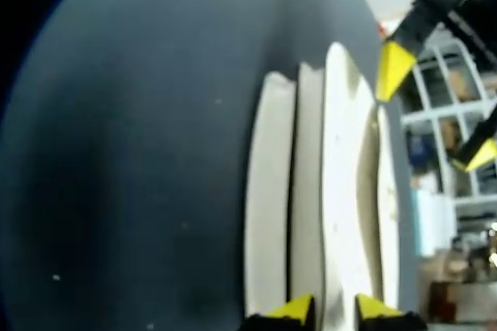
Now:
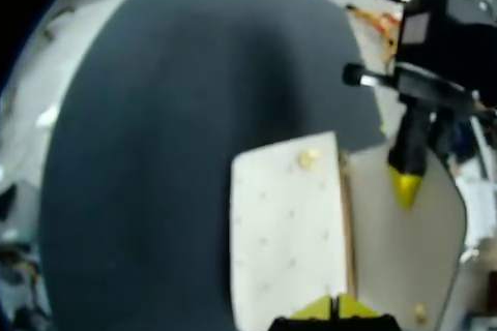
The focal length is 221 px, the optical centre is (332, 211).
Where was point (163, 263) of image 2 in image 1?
[182, 275]
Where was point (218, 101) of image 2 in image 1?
[289, 30]
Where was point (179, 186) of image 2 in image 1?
[229, 120]
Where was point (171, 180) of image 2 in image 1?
[216, 104]
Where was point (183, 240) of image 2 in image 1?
[227, 226]
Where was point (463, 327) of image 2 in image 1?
out of view
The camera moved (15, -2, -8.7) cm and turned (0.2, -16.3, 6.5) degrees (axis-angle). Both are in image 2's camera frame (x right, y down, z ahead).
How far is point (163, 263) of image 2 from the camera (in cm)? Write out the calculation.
Same point in image 1: (182, 275)
Lens distortion: too large to triangulate
Estimated depth ≈ 19.0 cm
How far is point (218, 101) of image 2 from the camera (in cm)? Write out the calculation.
Same point in image 1: (289, 30)
Lens distortion: too large to triangulate
Estimated depth ≈ 26.0 cm
